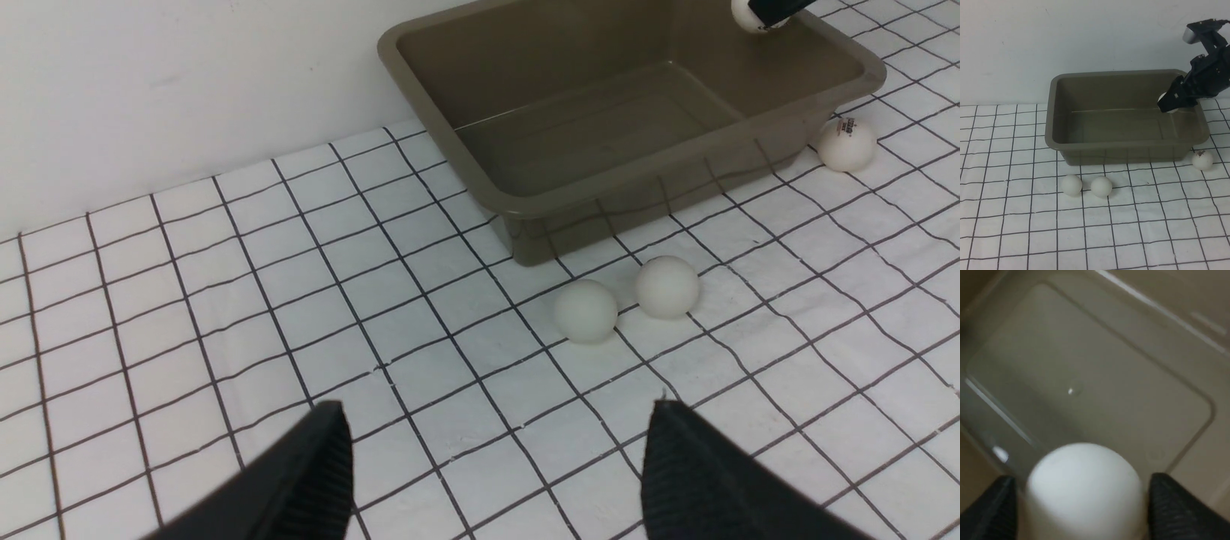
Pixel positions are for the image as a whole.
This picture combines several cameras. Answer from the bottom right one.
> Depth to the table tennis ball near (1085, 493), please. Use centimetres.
It's roughly 10.1cm from the lens.
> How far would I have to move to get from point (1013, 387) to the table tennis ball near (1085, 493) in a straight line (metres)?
roughly 0.195m
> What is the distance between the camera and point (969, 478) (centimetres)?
About 22.2cm.
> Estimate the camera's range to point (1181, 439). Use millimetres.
Close to 246mm.
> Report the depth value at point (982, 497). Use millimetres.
About 98mm.
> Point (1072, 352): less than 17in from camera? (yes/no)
Yes.
